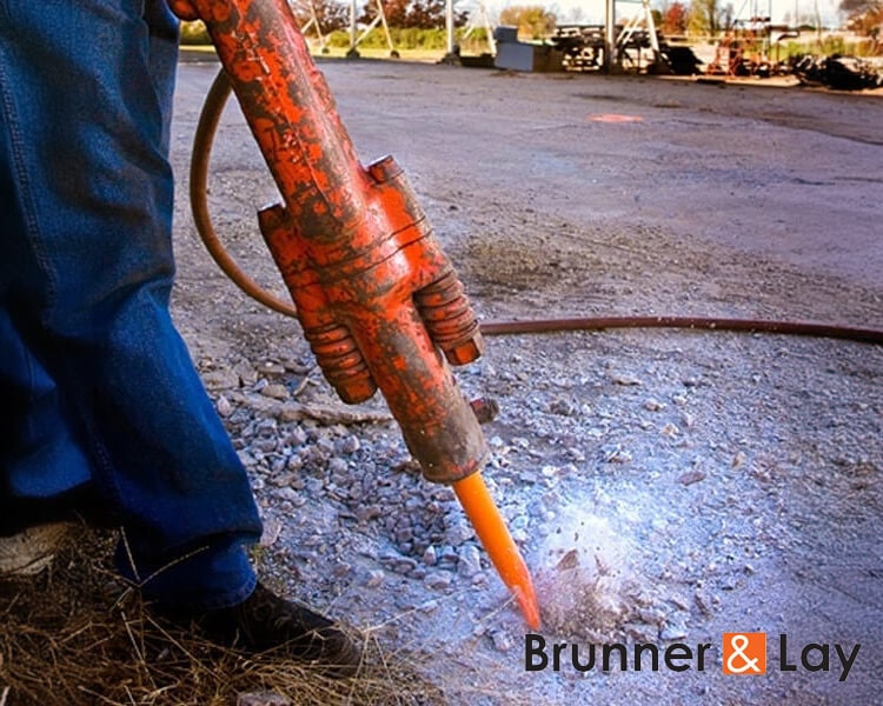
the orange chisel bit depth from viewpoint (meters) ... 2.05
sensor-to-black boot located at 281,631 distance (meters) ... 2.00
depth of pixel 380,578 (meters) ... 2.21
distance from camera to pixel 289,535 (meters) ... 2.32
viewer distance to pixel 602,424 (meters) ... 2.68
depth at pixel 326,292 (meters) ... 1.86
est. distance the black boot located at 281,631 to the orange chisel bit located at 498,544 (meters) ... 0.29
